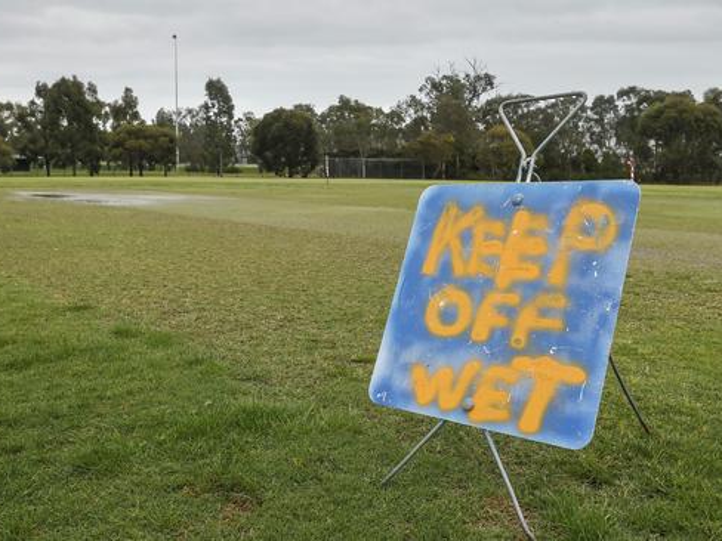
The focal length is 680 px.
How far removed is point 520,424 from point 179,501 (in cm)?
151

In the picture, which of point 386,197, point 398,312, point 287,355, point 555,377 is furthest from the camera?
point 386,197

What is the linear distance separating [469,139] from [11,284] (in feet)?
239

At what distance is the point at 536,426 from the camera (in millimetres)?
2647

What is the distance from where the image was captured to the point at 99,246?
1224 cm

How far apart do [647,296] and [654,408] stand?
396 centimetres

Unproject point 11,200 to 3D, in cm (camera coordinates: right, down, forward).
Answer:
(-1435, -288, 2762)

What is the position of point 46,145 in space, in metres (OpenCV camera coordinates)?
(-34.00, -13.52, 72.94)

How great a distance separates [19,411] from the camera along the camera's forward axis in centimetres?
399

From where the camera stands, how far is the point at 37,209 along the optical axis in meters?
22.0

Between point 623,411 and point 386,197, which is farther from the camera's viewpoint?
point 386,197

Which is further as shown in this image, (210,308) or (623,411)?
(210,308)

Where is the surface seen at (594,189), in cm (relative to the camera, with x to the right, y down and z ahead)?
(96, -33, 285)

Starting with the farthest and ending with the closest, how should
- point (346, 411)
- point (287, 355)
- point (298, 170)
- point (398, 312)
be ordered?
1. point (298, 170)
2. point (287, 355)
3. point (346, 411)
4. point (398, 312)

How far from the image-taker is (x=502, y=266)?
300 centimetres

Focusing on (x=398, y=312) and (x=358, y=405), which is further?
(x=358, y=405)

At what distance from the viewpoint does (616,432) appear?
12.4 ft

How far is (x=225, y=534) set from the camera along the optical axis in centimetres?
275

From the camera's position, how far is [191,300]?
7.40 m

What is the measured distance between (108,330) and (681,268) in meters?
7.92

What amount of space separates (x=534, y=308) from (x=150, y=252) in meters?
9.65

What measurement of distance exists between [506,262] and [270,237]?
453 inches

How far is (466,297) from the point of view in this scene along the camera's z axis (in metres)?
3.05
